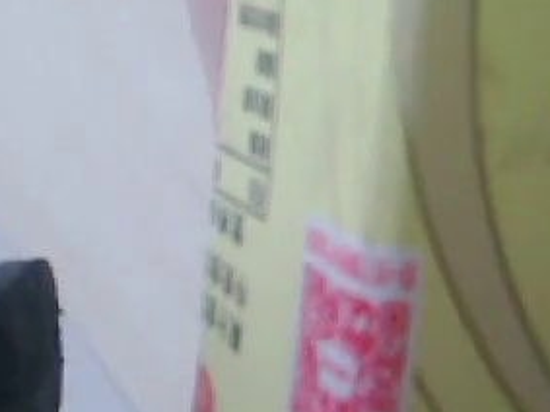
camera depth of the point at (x=98, y=109)	350 millimetres.
real distance the point at (x=158, y=57) to the point at (x=206, y=156)	36 millimetres.
deeper object, the point at (x=206, y=156) vs the point at (x=68, y=179)	The point at (x=68, y=179).
the point at (x=158, y=57) distance to camera	313 millimetres.
Distance (the point at (x=86, y=263), the point at (x=68, y=179))	35 millimetres.
